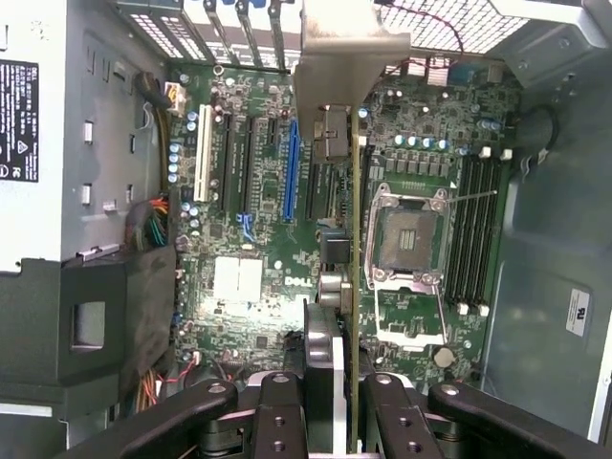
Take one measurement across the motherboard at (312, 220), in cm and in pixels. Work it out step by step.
Actual size ~ 30.1 cm
Edge pixels: (181, 215), (498, 229)
Apparent size = sqrt((498 - 181)**2 + (229 - 215)**2) = 317 px
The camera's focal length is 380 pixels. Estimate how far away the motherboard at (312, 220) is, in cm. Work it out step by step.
Depth = focal length * actual size / apparent size = 380 * 30.1 / 317 = 36.1 cm
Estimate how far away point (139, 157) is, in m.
0.306
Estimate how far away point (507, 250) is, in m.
0.352
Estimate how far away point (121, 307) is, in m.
0.244
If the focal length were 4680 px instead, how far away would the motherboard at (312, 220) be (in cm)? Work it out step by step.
Depth = focal length * actual size / apparent size = 4680 * 30.1 / 317 = 444.4 cm
